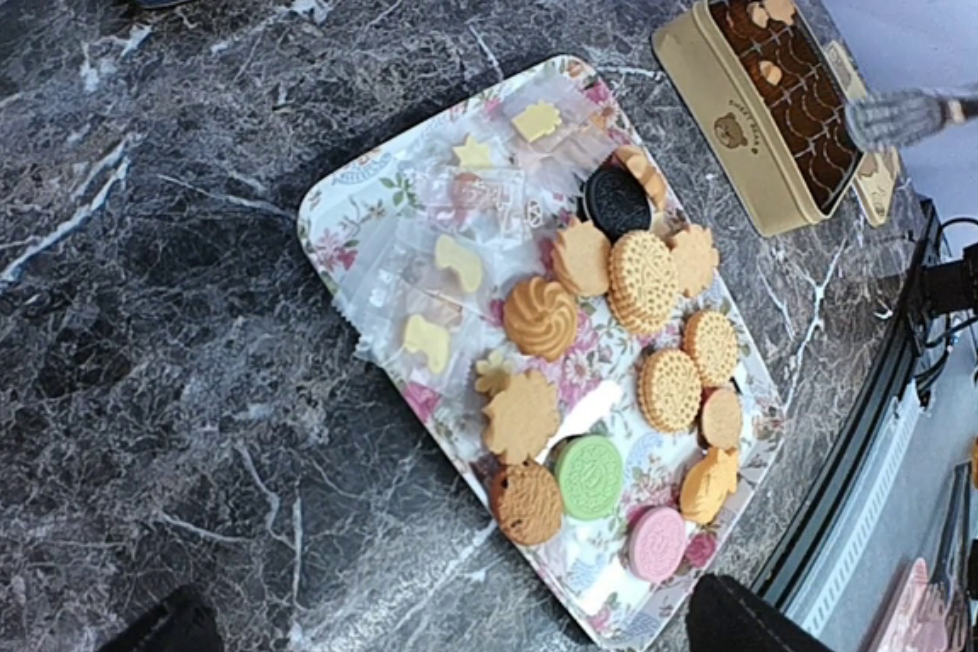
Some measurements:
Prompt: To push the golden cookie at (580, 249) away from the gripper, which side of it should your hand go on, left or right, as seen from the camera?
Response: Left

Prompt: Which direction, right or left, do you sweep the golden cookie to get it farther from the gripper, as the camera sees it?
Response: Right

